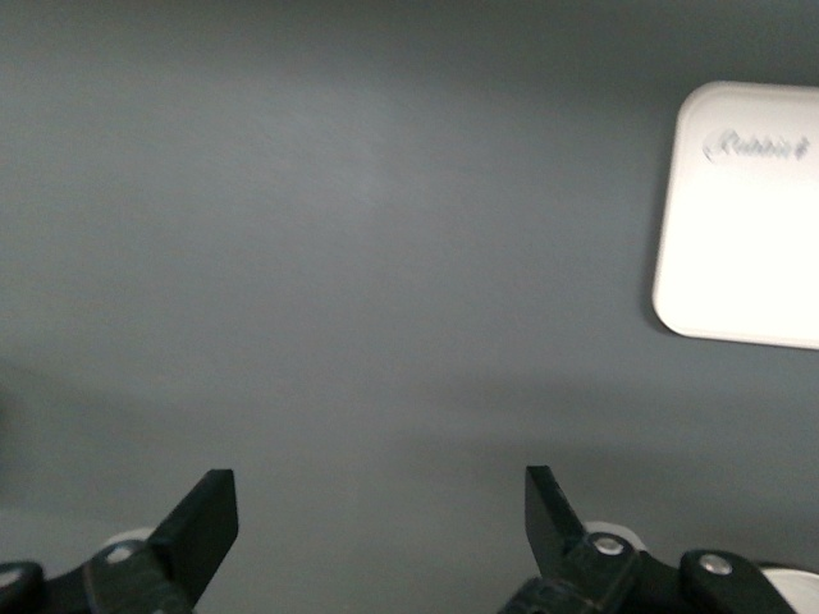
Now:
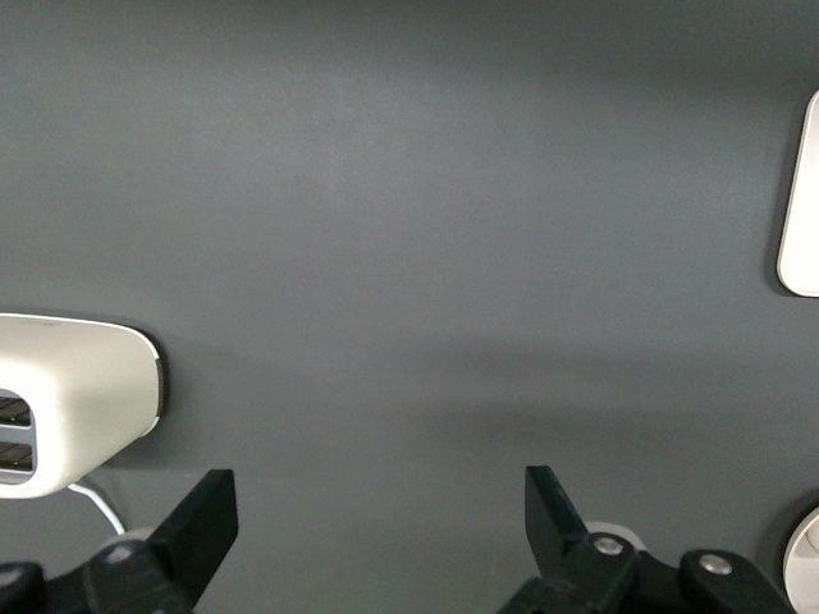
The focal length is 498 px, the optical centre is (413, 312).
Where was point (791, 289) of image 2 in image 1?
[669, 323]
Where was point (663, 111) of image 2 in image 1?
[518, 118]
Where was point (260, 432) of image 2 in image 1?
[80, 463]
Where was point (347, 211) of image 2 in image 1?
[173, 220]
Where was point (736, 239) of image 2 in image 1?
[606, 264]
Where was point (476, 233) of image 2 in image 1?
[313, 248]
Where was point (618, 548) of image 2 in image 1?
on the gripper
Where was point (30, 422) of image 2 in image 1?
out of view
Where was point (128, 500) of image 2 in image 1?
out of view
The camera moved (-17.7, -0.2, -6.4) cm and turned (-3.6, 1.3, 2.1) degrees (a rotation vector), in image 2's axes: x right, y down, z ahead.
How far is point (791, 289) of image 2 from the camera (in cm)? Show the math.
Match in image 1: (669, 323)
Lens distortion: small
With the camera's turn undone = (669, 323) rotated by (3.6, -1.3, -2.1) degrees = (655, 283)
Shift in x = 655 - 791 = -136 px
Pixels from centre = 655 - 413 = 242 px
Depth = (focal length * move right - pixels from centre * move ahead) / shift = (498 * (-17.7) - 242 * (-6.4)) / (-136) = (-8814.6 - (-1548.8)) / (-136) = -7265.8 / (-136) = 53.4 cm
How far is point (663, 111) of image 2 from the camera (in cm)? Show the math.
Match in image 1: (518, 118)
Lens distortion: small
With the camera's turn undone = (518, 118) rotated by (3.6, -1.3, -2.1) degrees = (501, 78)
Shift in x = 501 - 663 = -162 px
Pixels from centre = 501 - 413 = 88 px
Depth = (focal length * move right - pixels from centre * move ahead) / shift = (498 * (-17.7) - 88 * (-6.4)) / (-162) = (-8814.6 - (-563.2)) / (-162) = -8251.4 / (-162) = 50.9 cm
